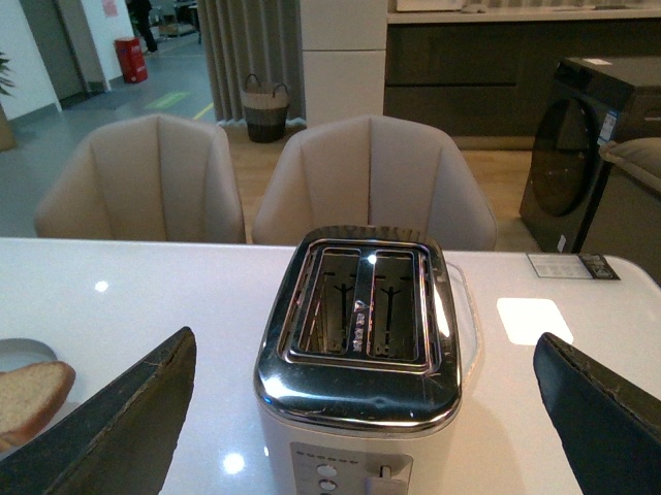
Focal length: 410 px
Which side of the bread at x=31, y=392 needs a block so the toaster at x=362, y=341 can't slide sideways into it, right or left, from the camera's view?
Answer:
right
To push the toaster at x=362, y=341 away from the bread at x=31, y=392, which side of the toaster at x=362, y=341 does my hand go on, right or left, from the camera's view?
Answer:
left
